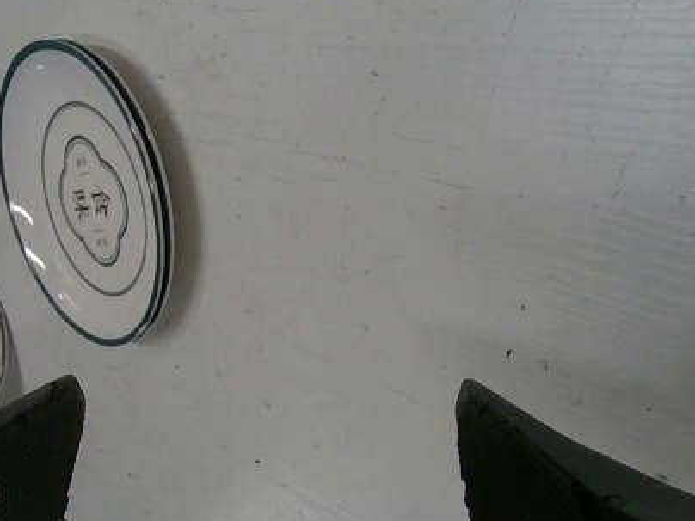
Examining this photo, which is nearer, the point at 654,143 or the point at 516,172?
the point at 654,143

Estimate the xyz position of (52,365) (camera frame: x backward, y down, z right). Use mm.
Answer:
(-531, 86, -242)

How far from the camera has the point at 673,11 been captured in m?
0.20

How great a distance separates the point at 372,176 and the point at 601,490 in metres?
0.20

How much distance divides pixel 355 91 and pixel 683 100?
11.9 cm

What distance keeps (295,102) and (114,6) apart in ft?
0.45

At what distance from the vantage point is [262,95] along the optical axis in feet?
1.00

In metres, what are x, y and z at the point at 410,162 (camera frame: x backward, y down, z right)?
(-0.264, -0.037, 0.023)

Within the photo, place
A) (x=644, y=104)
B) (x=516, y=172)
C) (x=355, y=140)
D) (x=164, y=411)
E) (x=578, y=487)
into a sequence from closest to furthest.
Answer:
(x=578, y=487) < (x=644, y=104) < (x=516, y=172) < (x=355, y=140) < (x=164, y=411)

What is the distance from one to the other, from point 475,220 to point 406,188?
3.2 cm

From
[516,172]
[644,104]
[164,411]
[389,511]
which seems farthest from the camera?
[164,411]

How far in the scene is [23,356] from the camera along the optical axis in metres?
0.57

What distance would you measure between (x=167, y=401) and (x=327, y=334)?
0.538 feet

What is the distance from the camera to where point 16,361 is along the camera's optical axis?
0.58 meters

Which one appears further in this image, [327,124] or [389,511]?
[389,511]

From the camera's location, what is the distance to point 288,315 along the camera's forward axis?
330mm

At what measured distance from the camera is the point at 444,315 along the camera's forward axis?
0.27 metres

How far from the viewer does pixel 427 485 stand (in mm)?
297

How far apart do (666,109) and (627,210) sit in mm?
31

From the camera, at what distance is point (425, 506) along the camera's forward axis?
0.30m

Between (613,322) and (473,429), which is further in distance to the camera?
(613,322)

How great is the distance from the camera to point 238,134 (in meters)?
0.32

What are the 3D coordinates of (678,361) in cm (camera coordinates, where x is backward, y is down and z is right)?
(-21.7, 3.2, 10.4)
